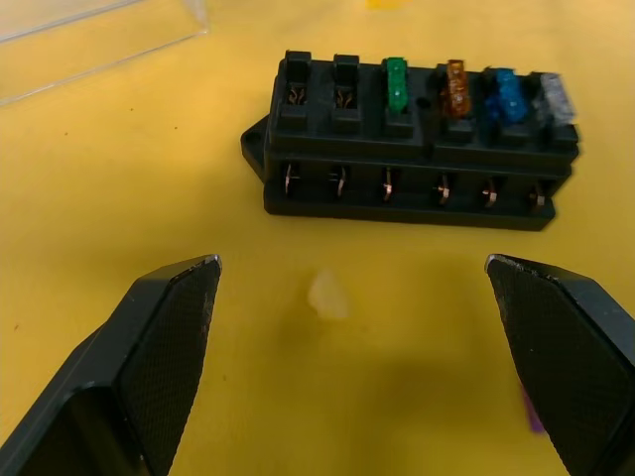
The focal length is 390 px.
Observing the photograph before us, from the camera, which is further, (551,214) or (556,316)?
(551,214)

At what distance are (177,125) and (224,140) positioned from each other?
0.065 ft

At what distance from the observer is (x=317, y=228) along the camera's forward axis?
12.9 cm

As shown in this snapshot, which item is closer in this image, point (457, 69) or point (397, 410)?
point (397, 410)

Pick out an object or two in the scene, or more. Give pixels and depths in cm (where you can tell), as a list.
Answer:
- cover (98,40)
- box (412,139): 11.0 cm

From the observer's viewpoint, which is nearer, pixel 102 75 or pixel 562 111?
pixel 562 111

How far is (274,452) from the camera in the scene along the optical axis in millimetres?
92

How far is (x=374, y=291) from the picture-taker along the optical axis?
0.116 m

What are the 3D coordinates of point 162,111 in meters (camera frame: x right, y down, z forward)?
(-0.058, -0.047, 0.148)

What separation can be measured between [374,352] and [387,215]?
0.139 feet

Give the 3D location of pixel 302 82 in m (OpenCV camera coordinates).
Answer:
(-0.004, -0.048, 0.122)

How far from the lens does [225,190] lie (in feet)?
0.437

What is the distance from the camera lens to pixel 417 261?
0.122 m

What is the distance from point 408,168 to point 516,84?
0.042 m

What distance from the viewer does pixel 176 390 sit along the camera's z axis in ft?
0.236

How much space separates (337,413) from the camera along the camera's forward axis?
0.097 metres

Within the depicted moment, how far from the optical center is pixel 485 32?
0.179 metres
